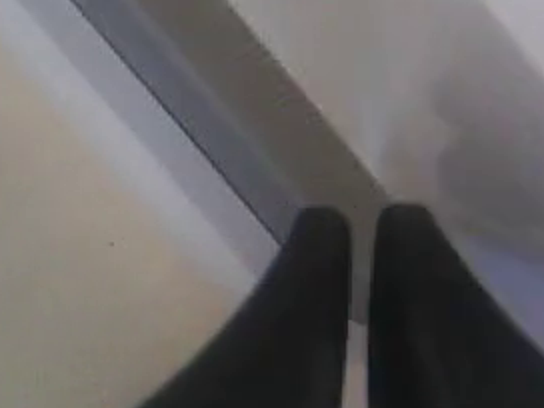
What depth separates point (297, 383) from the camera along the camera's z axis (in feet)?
0.281

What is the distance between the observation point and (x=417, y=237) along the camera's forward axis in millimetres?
111

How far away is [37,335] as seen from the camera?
30.5 centimetres

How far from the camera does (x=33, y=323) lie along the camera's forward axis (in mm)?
305

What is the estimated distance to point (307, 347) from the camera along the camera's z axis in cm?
8.7

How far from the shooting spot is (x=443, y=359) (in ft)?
0.279

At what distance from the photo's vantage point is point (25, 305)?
0.304 meters

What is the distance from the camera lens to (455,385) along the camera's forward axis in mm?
80
